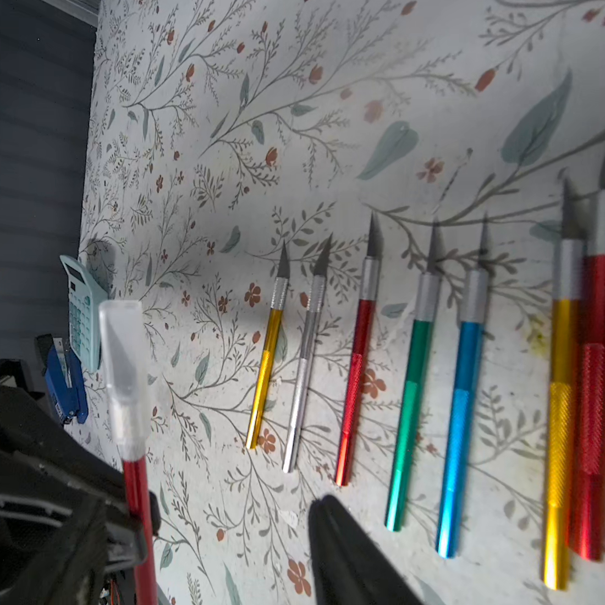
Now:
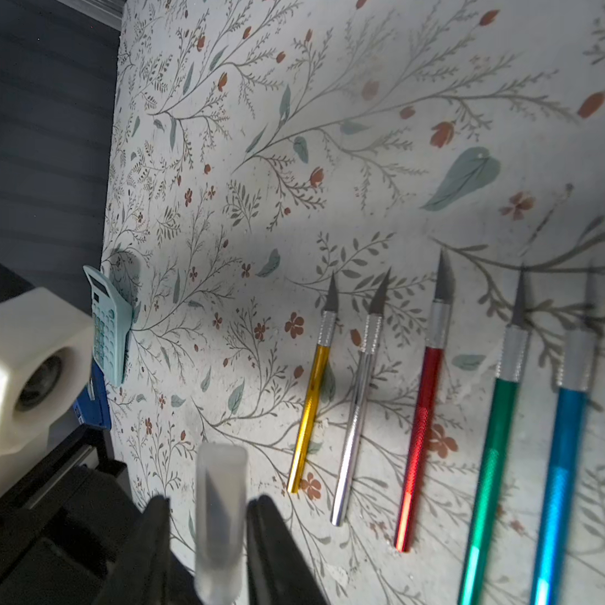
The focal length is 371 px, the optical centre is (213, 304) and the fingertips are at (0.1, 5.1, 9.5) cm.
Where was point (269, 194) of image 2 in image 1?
[231, 175]
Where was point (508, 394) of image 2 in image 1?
[422, 332]
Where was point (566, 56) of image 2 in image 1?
[466, 39]
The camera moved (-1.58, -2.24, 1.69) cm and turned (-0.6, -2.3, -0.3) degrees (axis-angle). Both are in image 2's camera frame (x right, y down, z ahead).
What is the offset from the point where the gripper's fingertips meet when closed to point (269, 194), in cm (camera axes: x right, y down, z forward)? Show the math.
Same point in image 1: (231, 175)
Lens distortion: small, but non-square pixels can throw off triangulation
Estimated depth: about 28.2 cm
Right of the camera: about 4.3 cm
Down from the camera: about -7.8 cm
Offset = (right, down, depth) - fingertips = (4.3, -7.8, 28.2) - (0.1, 5.1, 9.5) = (4.2, -12.9, 18.7) cm
If I closed now, would that point be between the fingertips? no
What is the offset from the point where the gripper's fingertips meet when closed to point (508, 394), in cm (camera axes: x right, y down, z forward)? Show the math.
Same point in image 1: (422, 332)
Lens distortion: small
Corrected for the turn = (422, 332) rotated by (0.6, 2.3, 0.3) degrees = (442, 330)
Parallax in x = 442 - 508 = -66 px
Pixels from centre = 442 - 213 = 229 px
Depth = (focal length * move right - pixels from centre * move ahead) / parallax = (371 * (-1.58) - 229 * 1.69) / (-66) = (-586.18 - 387.01) / (-66) = -973.19 / (-66) = 14.7 cm
Right of the camera: about 11.8 cm
Down from the camera: about 3.3 cm
Offset = (right, down, depth) - fingertips = (11.8, 3.3, 14.7) - (0.1, 5.1, 9.5) = (11.7, -1.8, 5.2) cm
If I closed now, would that point be between the fingertips? no
